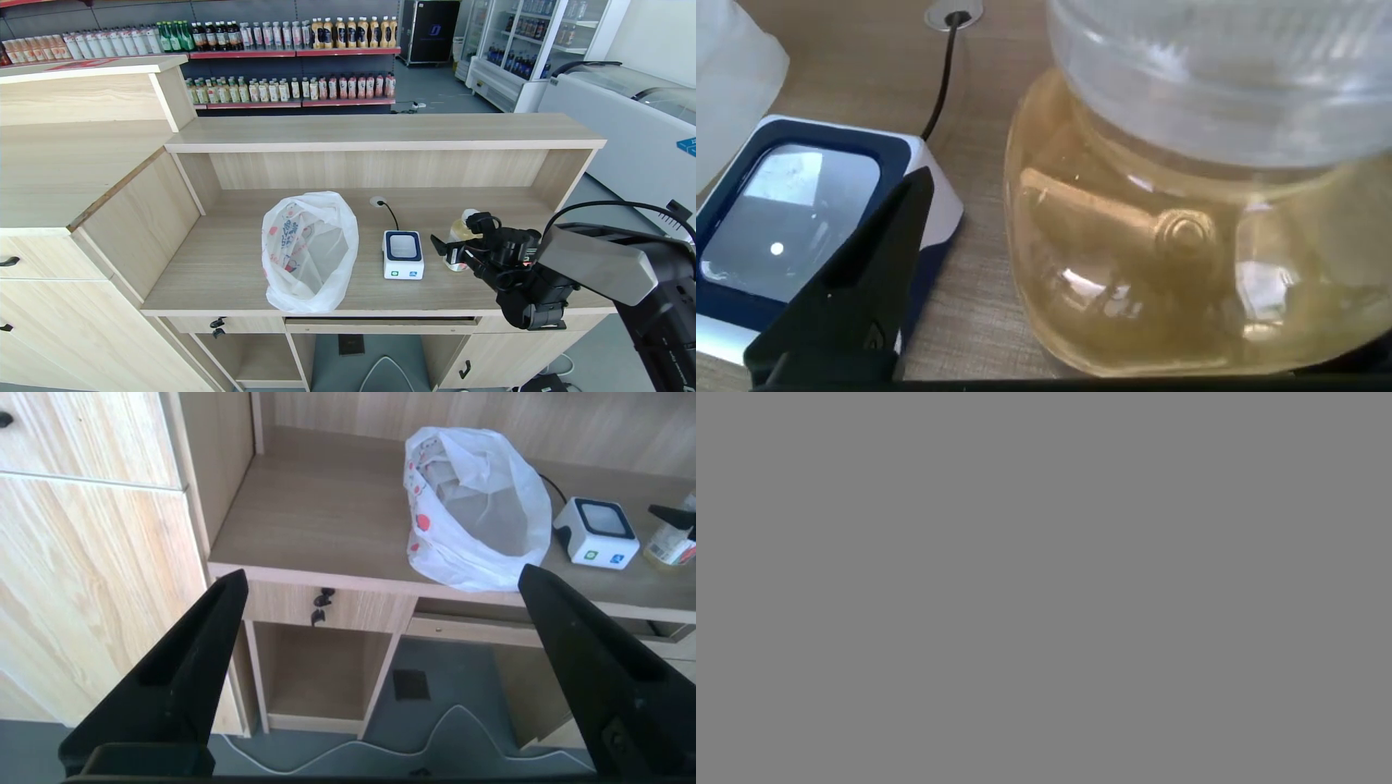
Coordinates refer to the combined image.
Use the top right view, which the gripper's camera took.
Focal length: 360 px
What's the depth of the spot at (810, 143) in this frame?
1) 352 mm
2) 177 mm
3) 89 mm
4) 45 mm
2)
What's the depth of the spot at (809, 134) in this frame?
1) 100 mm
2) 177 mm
2)
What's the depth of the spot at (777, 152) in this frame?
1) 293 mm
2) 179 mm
2)
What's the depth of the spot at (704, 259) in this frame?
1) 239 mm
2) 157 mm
2)
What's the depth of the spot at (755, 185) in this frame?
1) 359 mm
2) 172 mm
2)
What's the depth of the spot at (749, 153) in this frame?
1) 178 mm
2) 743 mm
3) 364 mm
1)
